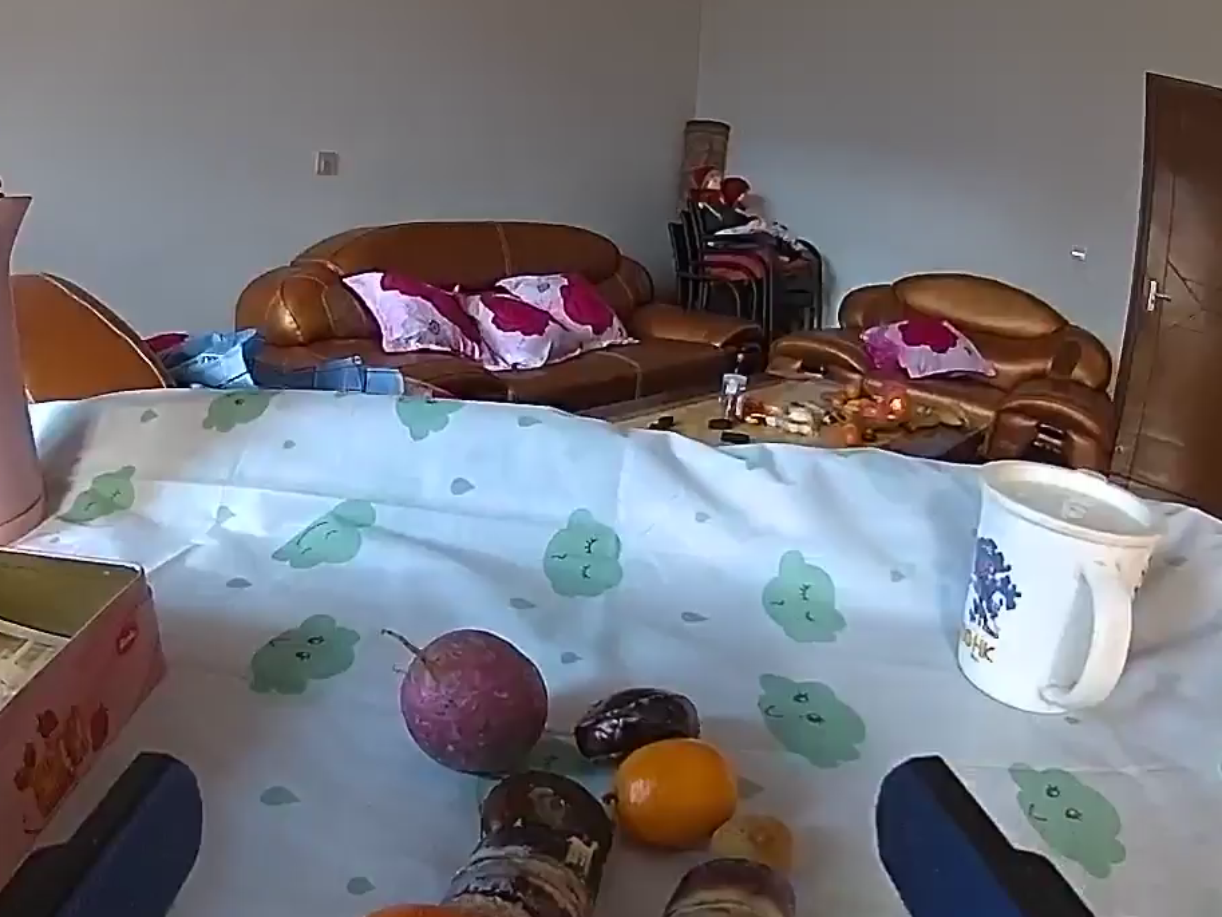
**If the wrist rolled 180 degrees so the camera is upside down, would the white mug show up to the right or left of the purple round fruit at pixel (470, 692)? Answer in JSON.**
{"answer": "left"}

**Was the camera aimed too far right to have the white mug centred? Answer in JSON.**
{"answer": "no"}

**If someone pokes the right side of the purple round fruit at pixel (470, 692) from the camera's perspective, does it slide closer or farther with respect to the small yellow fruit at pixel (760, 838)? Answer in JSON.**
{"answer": "farther"}

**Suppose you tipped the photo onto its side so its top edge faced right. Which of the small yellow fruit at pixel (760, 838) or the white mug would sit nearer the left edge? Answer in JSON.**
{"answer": "the small yellow fruit"}

